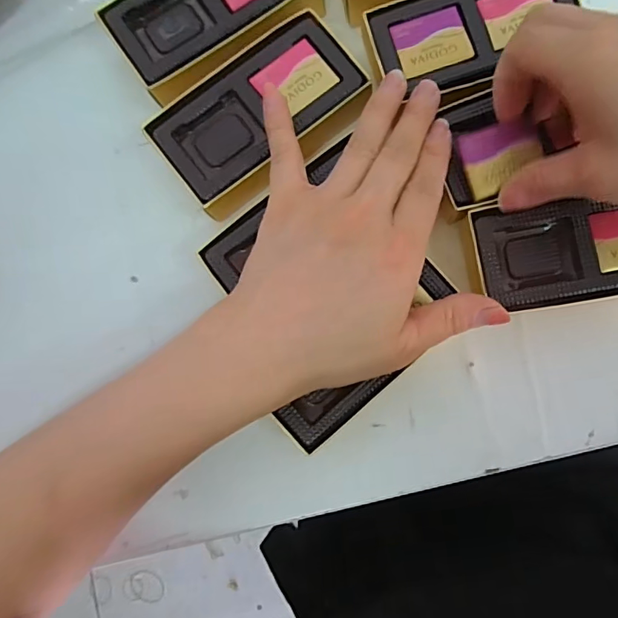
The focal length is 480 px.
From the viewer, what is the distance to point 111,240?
29.9 cm

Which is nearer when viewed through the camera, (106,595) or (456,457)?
(456,457)

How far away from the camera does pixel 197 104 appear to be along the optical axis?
272 mm

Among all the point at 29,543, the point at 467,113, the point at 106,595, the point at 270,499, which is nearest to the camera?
the point at 29,543

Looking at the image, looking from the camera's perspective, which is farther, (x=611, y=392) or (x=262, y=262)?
(x=611, y=392)

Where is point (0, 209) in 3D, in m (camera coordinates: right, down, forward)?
(-0.174, -0.057, 0.303)

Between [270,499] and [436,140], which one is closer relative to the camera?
[436,140]

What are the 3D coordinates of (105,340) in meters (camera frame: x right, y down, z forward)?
(-0.114, 0.018, 0.296)

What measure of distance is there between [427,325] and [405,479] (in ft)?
0.322

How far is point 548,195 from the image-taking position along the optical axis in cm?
21.4

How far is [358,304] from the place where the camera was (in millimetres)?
212

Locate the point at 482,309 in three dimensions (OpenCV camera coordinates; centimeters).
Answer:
(8.4, 0.0, 22.3)

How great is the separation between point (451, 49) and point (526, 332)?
0.531 ft

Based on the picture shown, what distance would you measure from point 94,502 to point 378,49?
0.860 ft

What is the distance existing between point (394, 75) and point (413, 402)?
0.575 feet

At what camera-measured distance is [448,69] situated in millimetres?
252

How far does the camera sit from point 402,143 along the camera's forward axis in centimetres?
23.3

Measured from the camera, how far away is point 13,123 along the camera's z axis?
308 millimetres

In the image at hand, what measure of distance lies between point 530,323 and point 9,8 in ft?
1.283

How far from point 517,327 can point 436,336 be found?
70 mm

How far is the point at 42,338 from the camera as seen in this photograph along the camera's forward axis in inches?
11.72

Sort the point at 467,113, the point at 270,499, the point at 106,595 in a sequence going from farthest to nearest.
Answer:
1. the point at 106,595
2. the point at 270,499
3. the point at 467,113

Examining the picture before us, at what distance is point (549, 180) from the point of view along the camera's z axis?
20.8cm
